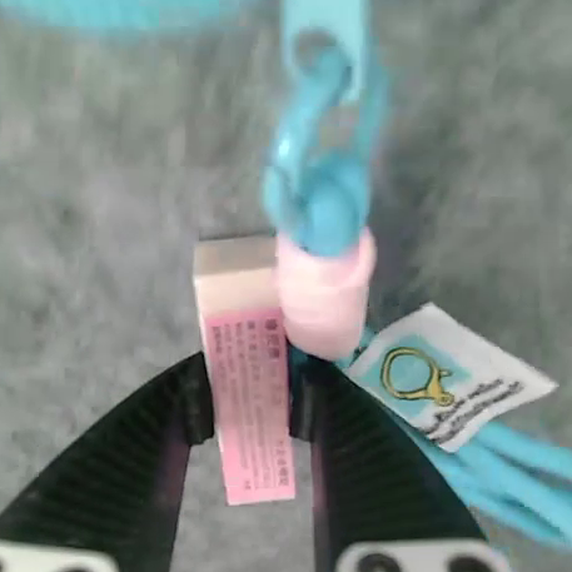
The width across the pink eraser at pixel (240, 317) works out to 1.6 centimetres.
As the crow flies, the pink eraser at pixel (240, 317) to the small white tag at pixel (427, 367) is 4.4 centimetres.
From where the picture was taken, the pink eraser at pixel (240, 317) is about 11.0 centimetres away.
